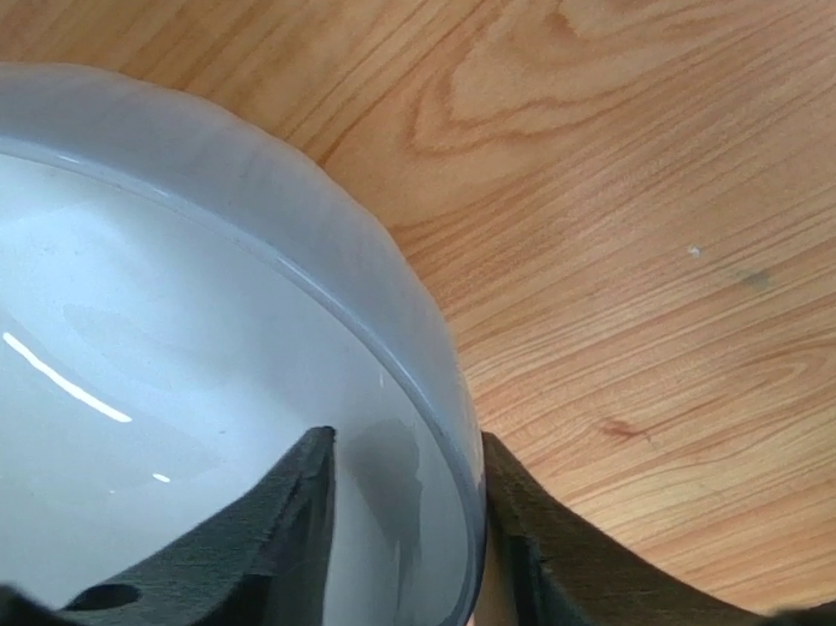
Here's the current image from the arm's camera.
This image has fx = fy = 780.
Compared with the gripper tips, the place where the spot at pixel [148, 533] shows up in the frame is lower.
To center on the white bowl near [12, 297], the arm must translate left.
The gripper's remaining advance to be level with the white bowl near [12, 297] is 0.020 m.
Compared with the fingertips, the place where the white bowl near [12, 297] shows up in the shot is higher.
